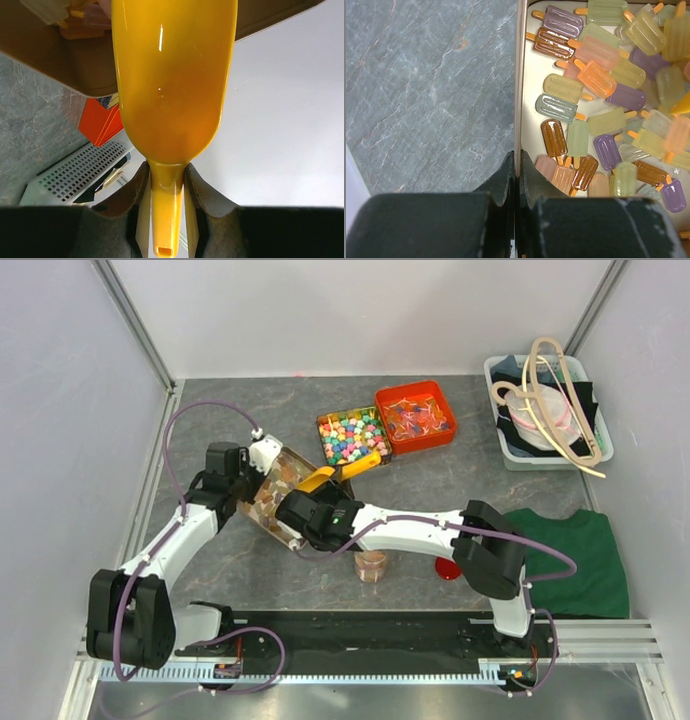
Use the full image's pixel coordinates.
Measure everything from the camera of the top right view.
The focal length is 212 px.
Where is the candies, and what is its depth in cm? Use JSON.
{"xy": [598, 80], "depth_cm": 14.3}
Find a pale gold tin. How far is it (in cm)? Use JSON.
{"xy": [531, 107], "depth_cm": 15.2}
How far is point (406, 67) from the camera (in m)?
0.297
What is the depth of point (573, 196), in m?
0.162
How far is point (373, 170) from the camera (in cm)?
32.7
